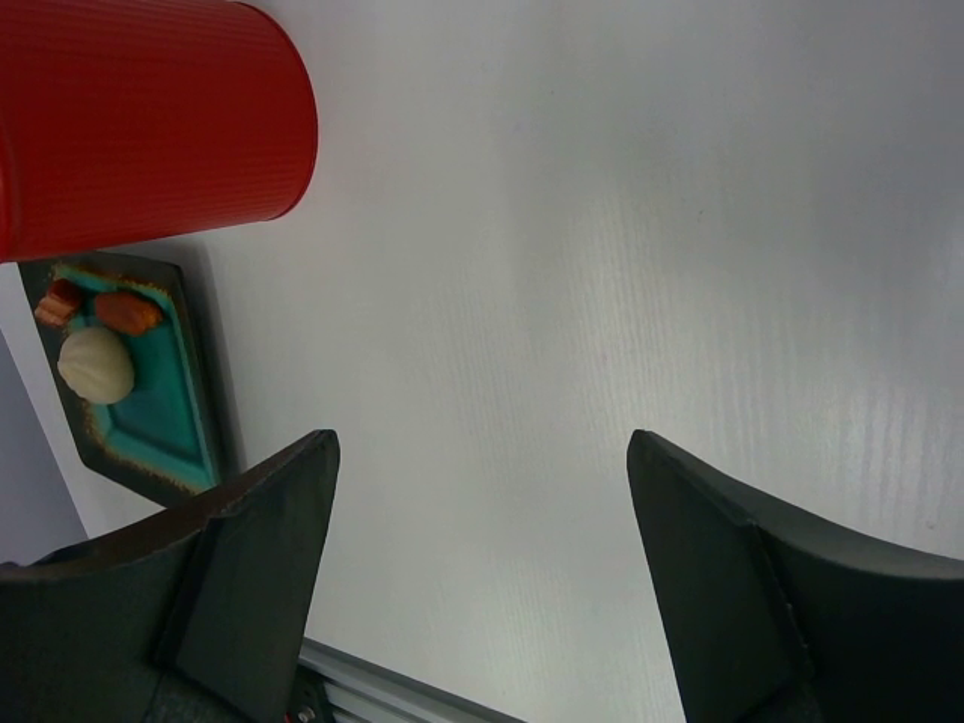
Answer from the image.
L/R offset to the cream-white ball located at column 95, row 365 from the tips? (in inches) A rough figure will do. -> 11 inches to the left
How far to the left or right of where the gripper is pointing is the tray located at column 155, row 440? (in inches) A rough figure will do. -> 10 inches to the left
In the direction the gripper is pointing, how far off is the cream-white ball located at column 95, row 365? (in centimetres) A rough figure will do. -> 19 centimetres
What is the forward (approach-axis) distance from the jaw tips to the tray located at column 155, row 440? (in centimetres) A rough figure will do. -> 17 centimetres
